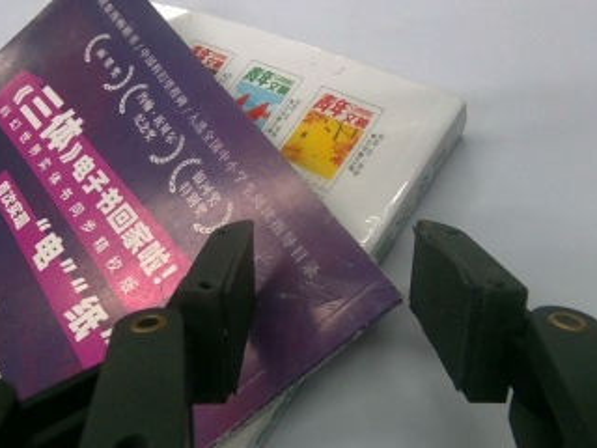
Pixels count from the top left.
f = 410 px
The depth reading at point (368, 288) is 10 cm.
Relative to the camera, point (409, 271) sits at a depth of 13 cm.
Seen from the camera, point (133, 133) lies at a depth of 15 cm.
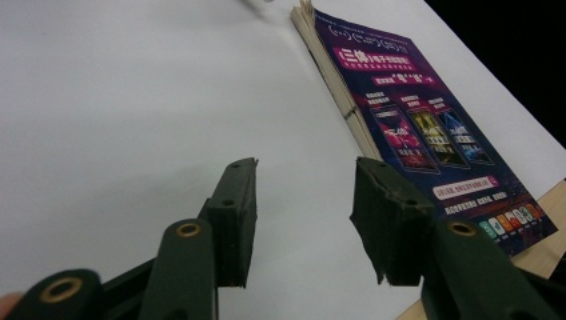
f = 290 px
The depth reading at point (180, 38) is 19 cm.
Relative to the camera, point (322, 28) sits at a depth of 27 cm.
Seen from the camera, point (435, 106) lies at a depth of 29 cm.
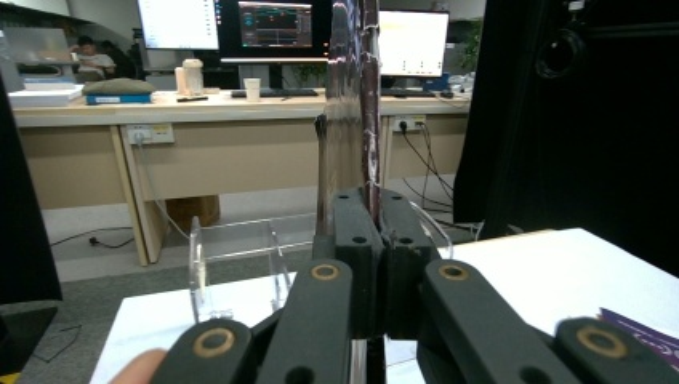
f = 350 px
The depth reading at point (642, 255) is 114 cm.
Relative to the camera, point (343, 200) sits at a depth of 11 cm.
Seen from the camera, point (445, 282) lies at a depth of 7 cm.
